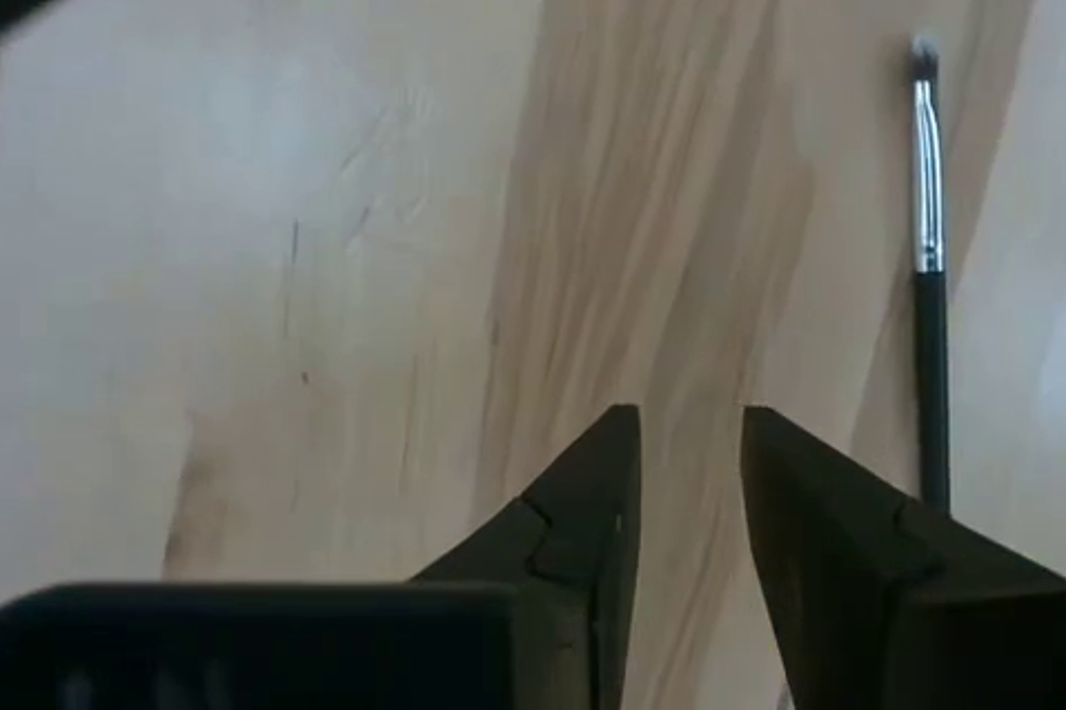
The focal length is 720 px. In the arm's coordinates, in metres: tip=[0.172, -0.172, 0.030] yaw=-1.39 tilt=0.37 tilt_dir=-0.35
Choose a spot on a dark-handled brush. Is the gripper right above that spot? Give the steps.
Dark-handled brush: at (929, 208)
Where the gripper would land: (634, 397)
Error right in the picture ≈ 0.070 m
Error up in the picture ≈ 0.042 m
Picture right, in the arm's axes = (cos(yaw), sin(yaw)) = (cos(-1.39), sin(-1.39)) = (0.180, -0.984)
Picture up, in the arm's axes = (-sin(yaw), cos(yaw)) = (0.984, 0.180)
Move = error right × picture right + error up × picture up = 0.070 × (0.180, -0.984) + 0.042 × (0.984, 0.180) = (0.054, -0.061) m
Goal = tip + move = (0.172, -0.172) + (0.054, -0.061) = (0.226, -0.233) m
Distance to move = √(0.054² + (-0.061)²) = 0.081 m
Lined up (within 0.02 m)? 0.081 ≥ 0.02, so no
